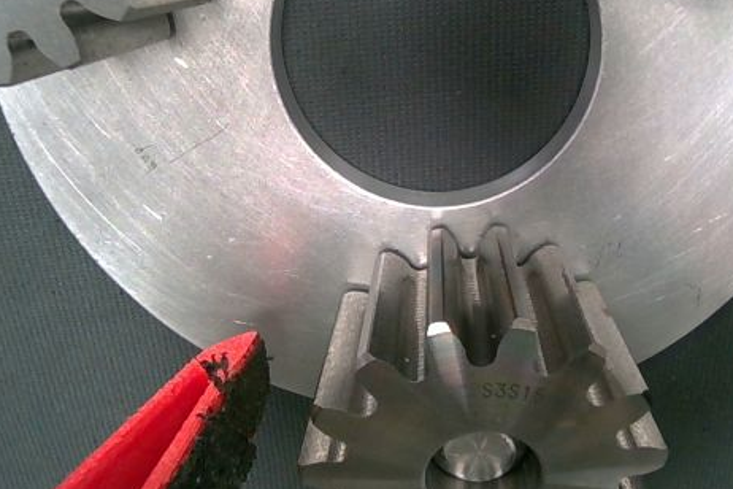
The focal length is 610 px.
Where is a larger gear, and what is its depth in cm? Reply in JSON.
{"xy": [483, 429], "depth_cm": 8.3}
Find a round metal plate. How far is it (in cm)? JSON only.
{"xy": [168, 151], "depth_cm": 9.6}
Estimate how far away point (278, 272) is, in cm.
10.4
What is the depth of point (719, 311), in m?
0.119
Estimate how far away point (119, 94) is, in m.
0.092
